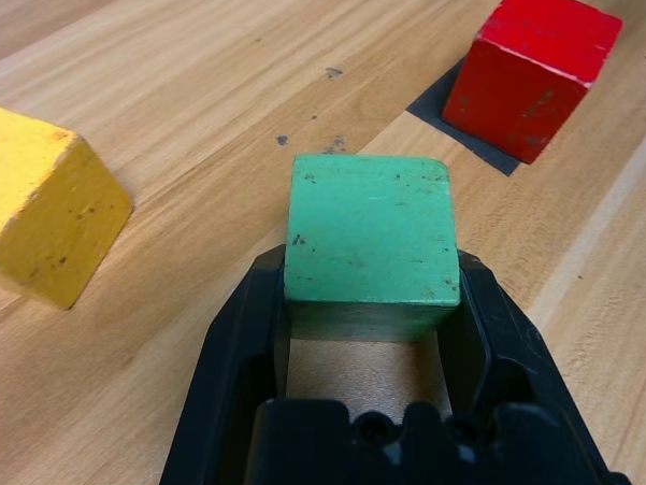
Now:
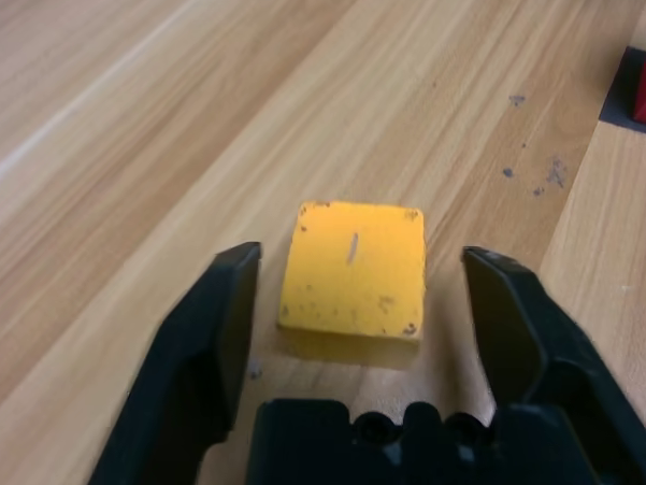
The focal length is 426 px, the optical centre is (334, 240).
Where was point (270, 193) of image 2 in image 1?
[29, 108]
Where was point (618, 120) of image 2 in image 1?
[424, 115]
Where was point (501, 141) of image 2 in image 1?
[293, 108]
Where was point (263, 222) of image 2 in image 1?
hidden
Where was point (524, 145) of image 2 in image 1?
[314, 117]
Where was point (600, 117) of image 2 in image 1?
[408, 108]
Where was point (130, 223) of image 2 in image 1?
out of view
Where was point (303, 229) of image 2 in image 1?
moved
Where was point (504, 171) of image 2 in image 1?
[279, 138]
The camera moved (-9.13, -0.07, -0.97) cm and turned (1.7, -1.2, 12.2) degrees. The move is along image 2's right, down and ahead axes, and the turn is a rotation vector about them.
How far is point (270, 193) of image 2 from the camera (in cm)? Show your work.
Same point in image 1: (29, 108)
Lens distortion: small
With the camera's turn undone = (29, 108) rotated by (-1.7, 1.2, -12.2) degrees = (25, 188)
Disparity in x = 25 - 270 = -245 px
Pixels from centre = 25 - 334 = -309 px
Depth = (focal length · move right - pixels from centre · move ahead) / disparity = (426 · (-9.13) - (-309) · (-0.97)) / (-245) = (-3889.38 - 299.73) / (-245) = -4189.11 / (-245) = 17.1 cm
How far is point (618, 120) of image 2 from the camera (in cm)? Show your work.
Same point in image 1: (424, 115)
Lens distortion: small
With the camera's turn undone = (424, 115) rotated by (-1.7, 1.2, -12.2) degrees = (405, 111)
Disparity in x = 405 - 618 = -213 px
Pixels from centre = 405 - 334 = 71 px
Depth = (focal length · move right - pixels from centre · move ahead) / disparity = (426 · (-9.13) - 71 · (-0.97)) / (-213) = (-3889.38 - (-68.87)) / (-213) = -3820.51 / (-213) = 17.9 cm
